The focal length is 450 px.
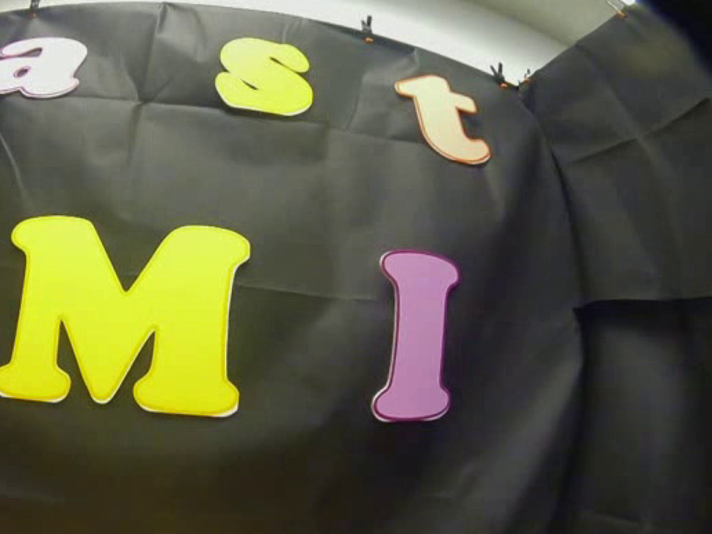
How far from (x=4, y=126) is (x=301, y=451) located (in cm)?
84.1

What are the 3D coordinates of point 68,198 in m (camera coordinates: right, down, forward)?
(-0.443, -0.151, 0.602)

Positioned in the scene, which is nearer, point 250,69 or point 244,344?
point 244,344

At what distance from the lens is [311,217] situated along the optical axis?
745mm

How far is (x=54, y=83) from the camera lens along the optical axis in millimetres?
674

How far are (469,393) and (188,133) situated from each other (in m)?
0.710

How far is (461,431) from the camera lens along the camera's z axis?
0.728 metres

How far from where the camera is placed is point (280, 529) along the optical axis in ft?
1.875

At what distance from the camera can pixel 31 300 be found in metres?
0.521

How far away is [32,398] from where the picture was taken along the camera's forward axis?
1.554 feet

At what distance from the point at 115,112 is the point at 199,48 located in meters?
0.276

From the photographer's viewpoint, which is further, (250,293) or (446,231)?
(446,231)

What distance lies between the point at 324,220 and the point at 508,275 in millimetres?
390

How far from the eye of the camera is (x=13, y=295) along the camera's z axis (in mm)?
514

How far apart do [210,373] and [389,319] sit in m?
0.310

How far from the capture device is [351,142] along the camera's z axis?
84.6 cm

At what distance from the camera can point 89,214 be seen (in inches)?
23.81

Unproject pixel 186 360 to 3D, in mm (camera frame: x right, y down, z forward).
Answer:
(-240, 152, 584)

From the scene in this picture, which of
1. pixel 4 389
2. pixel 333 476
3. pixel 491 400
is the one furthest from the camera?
pixel 491 400

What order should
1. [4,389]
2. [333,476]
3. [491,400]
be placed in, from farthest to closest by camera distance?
[491,400]
[333,476]
[4,389]

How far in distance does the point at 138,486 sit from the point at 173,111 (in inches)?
29.14

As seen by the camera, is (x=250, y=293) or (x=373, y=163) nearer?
(x=250, y=293)

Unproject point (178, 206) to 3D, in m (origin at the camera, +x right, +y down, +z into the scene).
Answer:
(-0.273, -0.117, 0.665)
